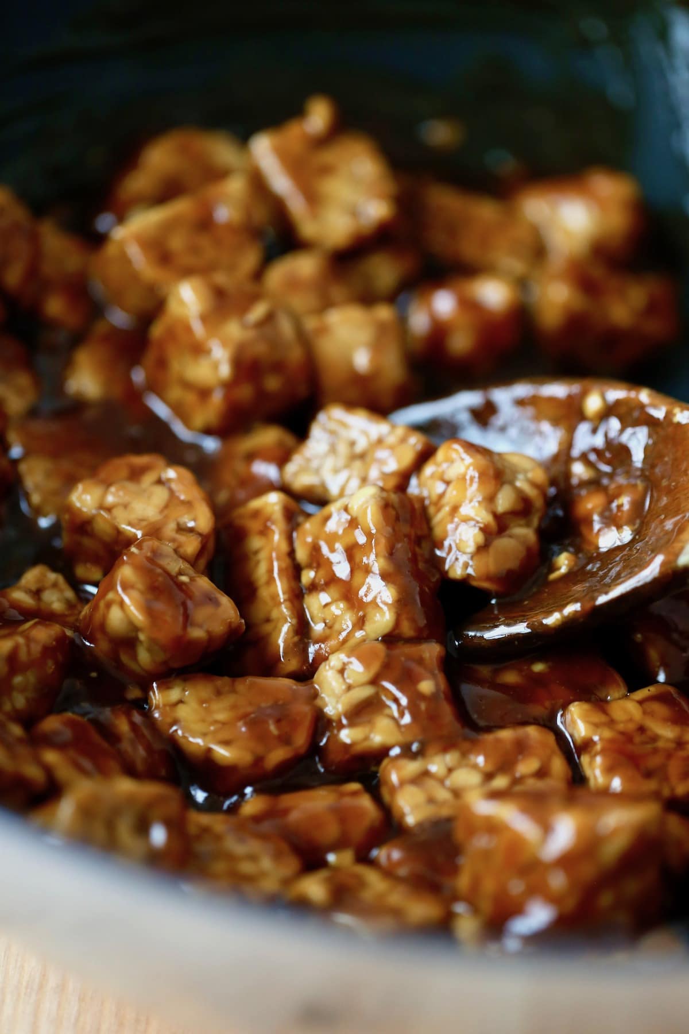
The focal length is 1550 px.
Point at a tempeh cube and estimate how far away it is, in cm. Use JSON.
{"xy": [560, 859], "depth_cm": 15.4}
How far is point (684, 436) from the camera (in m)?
0.201
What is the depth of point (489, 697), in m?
0.192
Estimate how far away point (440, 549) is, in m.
0.197
